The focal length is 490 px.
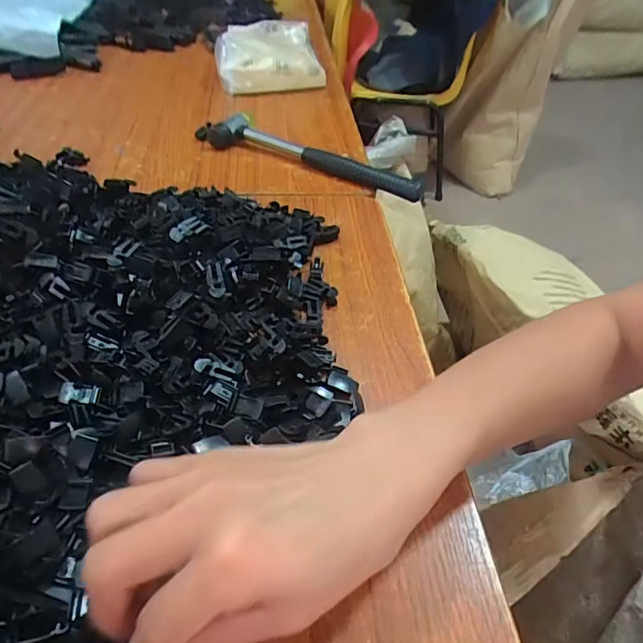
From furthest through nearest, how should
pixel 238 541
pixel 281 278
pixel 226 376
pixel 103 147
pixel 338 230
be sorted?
pixel 103 147, pixel 338 230, pixel 281 278, pixel 226 376, pixel 238 541

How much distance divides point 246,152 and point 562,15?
5.014 ft

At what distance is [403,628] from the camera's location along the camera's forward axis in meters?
0.227

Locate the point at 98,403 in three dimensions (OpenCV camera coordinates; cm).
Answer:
(-12.5, 4.6, 27.6)

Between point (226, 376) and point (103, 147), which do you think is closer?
point (226, 376)

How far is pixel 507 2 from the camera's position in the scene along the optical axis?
1.767m

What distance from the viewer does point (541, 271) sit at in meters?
0.914

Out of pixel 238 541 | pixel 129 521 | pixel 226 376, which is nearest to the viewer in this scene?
pixel 238 541

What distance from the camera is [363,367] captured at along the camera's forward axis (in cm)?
33.4

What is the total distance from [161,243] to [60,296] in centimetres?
7.5

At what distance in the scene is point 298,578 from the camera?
16.6cm

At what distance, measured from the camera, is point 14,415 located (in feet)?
0.843

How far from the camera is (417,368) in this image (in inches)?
13.17

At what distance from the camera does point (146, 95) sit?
2.069 ft

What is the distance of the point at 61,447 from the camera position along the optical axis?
9.90 inches

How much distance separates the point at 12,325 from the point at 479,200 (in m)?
1.633

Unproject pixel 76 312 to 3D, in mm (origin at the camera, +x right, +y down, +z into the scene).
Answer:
(-153, -6, 307)

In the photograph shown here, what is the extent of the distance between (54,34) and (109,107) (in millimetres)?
174

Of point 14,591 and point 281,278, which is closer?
point 14,591

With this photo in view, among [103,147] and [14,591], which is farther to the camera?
[103,147]

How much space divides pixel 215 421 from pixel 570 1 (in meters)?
1.855

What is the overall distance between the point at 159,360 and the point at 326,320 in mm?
121

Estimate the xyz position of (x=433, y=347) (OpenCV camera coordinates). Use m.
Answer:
(0.226, 0.053, 0.990)
